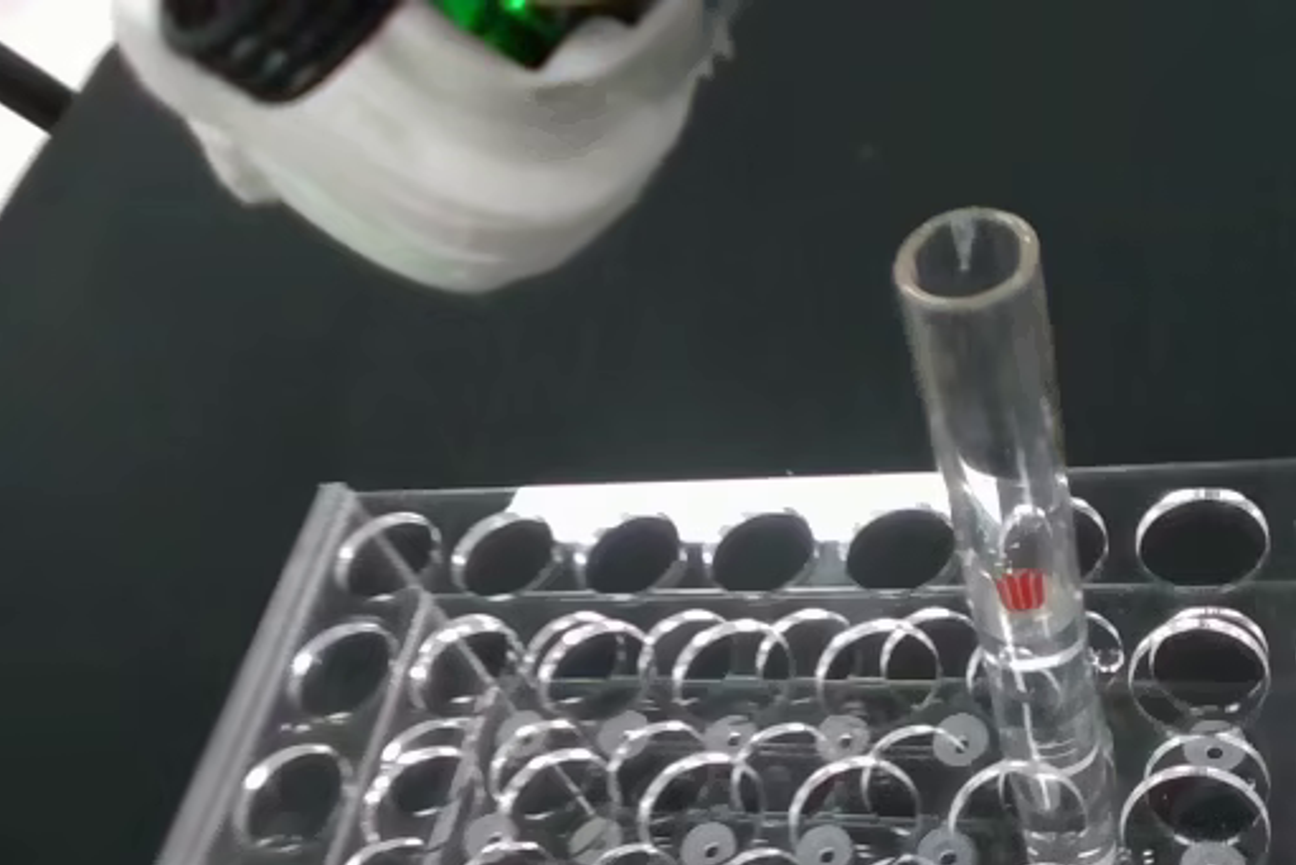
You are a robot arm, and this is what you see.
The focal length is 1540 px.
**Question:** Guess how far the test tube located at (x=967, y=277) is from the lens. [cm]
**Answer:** That's 17.4 cm.

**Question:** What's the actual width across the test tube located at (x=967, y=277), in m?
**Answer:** Best guess: 0.015 m.

